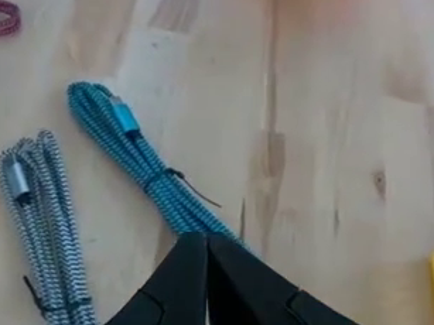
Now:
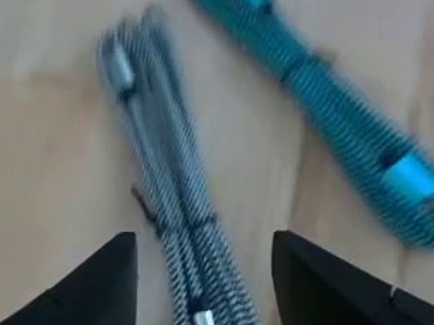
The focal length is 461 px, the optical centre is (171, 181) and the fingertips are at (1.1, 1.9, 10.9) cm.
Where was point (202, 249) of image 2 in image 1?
out of view
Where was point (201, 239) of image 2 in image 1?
[77, 317]
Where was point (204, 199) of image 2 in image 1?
[80, 285]
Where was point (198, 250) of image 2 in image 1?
out of view
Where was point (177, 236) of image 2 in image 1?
[58, 315]
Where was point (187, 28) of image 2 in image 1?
[72, 147]
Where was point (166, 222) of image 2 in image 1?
[49, 303]
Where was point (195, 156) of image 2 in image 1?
[75, 249]
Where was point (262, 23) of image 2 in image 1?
[132, 144]
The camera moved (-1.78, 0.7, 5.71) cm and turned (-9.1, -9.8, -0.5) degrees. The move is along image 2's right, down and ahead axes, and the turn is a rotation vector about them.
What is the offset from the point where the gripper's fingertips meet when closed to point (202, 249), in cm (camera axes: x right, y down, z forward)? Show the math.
Same point in image 1: out of view, so can't triangulate
Estimated depth ~ 16.9 cm
Right of the camera = (x - centre x) * depth / focal length = (202 - 171) * 16.9 / 461 = 1.1 cm
Down from the camera = (y - centre y) * depth / focal length = (249 - 181) * 16.9 / 461 = 2.5 cm
From the fingertips = (right, down, depth) - fingertips = (1.1, 2.5, 16.9) - (1.1, 1.9, 10.9) = (0.0, 0.6, 6.0) cm
Between the fingers? no
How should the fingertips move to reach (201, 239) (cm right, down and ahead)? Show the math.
Same point in image 1: (77, 317)
Lens distortion: small
Without the rotation = (77, 317) rotated by (9.1, 9.8, 0.5) degrees = (158, 238)
Disparity in x = 158 - 201 = -43 px
Pixels from centre = 158 - 171 = -13 px
Depth = (focal length * move right - pixels from centre * move ahead) / disparity = (461 * (-1.78) - (-13) * 5.71) / (-43) = (-820.58 - (-74.23)) / (-43) = -746.35 / (-43) = 17.4 cm
Right of the camera = (x - centre x) * depth / focal length = (201 - 171) * 17.4 / 461 = 1.1 cm
Down from the camera = (y - centre y) * depth / focal length = (239 - 181) * 17.4 / 461 = 2.2 cm
From the fingertips = (right, down, depth) - fingertips = (1.1, 2.2, 17.4) - (1.1, 1.9, 10.9) = (0.0, 0.3, 6.5) cm
Between the fingers? no
